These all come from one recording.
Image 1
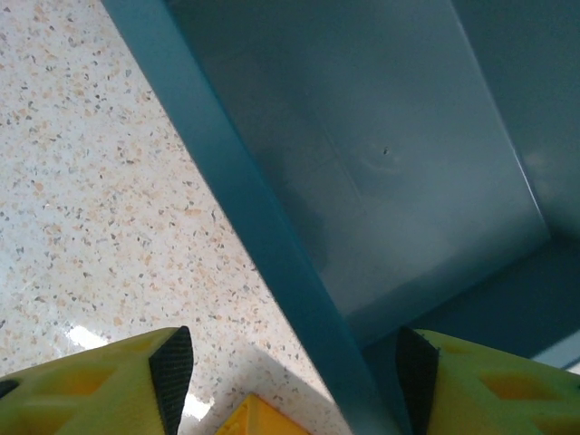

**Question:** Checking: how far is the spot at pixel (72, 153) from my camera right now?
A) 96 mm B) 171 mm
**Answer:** B

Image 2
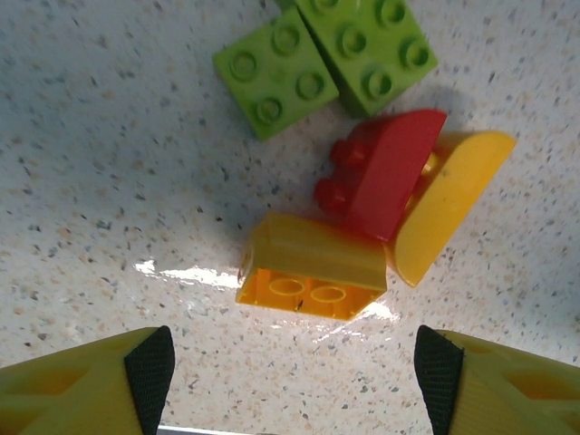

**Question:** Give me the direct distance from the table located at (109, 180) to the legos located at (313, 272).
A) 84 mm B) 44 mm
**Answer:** A

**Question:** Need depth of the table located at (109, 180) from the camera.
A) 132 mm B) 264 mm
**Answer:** A

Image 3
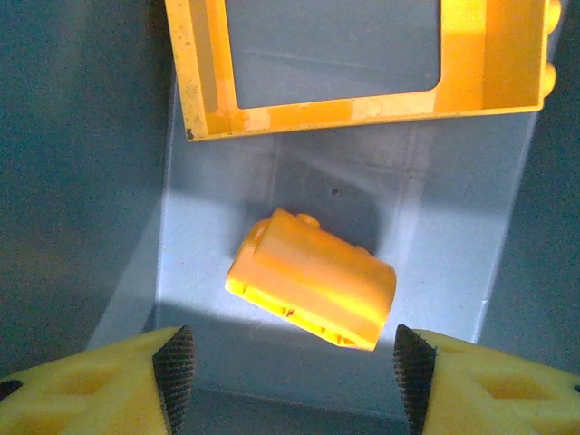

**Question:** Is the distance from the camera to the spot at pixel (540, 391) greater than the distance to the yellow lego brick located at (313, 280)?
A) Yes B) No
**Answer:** B

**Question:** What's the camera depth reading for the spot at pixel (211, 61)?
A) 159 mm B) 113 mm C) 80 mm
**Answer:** B

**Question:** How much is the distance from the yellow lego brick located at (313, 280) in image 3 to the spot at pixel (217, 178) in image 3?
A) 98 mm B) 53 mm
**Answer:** B

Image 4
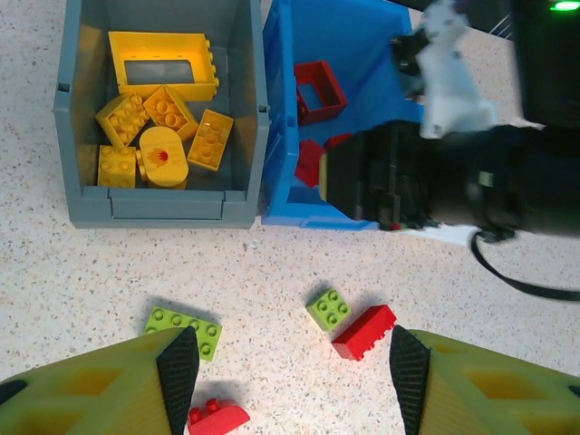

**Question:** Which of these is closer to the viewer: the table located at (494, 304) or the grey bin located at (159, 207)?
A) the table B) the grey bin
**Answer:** B

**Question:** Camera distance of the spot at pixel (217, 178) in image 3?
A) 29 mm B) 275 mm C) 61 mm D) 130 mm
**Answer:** D

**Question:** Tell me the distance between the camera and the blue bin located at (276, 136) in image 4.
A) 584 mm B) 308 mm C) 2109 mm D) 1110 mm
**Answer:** B

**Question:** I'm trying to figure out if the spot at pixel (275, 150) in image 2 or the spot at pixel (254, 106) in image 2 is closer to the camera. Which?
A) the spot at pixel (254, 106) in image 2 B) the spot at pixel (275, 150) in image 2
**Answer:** A

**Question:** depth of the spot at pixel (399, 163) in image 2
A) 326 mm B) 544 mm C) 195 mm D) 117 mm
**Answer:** D

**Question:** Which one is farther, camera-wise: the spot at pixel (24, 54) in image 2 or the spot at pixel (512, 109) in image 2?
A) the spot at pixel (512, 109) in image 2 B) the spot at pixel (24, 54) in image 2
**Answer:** A

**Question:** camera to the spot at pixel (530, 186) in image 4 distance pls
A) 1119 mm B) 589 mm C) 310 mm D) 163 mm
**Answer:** D

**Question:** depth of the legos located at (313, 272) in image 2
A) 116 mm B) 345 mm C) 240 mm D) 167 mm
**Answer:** A

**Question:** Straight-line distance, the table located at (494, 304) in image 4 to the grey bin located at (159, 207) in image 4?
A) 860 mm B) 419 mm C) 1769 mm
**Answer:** B

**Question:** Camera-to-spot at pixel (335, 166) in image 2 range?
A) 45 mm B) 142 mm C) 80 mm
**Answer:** B

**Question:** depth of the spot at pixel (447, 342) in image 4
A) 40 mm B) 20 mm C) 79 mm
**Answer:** C

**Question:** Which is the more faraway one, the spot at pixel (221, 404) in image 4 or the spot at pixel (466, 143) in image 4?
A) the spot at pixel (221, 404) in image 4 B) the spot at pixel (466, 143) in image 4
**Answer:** A

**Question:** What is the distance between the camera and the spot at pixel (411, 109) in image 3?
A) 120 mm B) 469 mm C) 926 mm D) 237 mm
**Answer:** A

